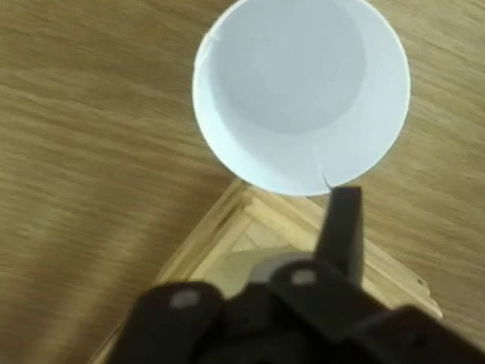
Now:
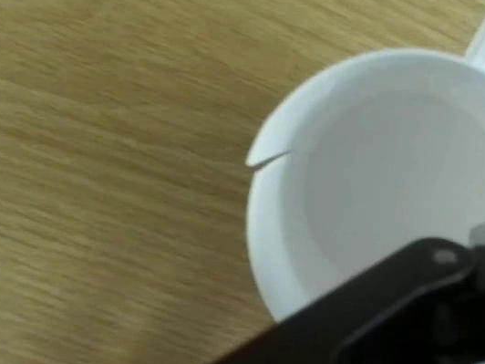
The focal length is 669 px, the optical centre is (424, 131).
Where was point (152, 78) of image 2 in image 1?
[47, 46]
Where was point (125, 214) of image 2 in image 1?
[31, 152]
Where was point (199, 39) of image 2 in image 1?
[83, 16]
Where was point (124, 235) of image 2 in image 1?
[31, 168]
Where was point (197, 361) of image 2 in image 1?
[97, 263]
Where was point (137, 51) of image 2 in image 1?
[33, 25]
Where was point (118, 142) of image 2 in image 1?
[22, 96]
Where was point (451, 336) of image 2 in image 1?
on the gripper
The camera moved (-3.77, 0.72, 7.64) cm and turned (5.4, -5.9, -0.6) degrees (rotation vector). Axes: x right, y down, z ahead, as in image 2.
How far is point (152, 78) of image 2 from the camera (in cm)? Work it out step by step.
Same point in image 1: (47, 46)
Lens distortion: small
With the camera's turn undone = (47, 46) rotated by (-5.4, 5.9, 0.6) degrees = (136, 109)
Disparity in y = 109 - 78 = 31 px
Pixels from centre = 109 - 131 = -22 px
Depth = (focal length · move down - pixels from centre · move ahead) / disparity = (669 · 0.72 - (-22) · 7.64) / 31 = (481.68 - (-168.08)) / 31 = 649.76 / 31 = 21.0 cm
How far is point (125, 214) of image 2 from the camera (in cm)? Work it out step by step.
Same point in image 1: (31, 152)
Lens distortion: small
With the camera's turn undone = (31, 152) rotated by (-5.4, 5.9, 0.6) degrees = (116, 209)
Disparity in x = 116 - 125 = -9 px, too small to triangulate
Depth ≈ 21.8 cm
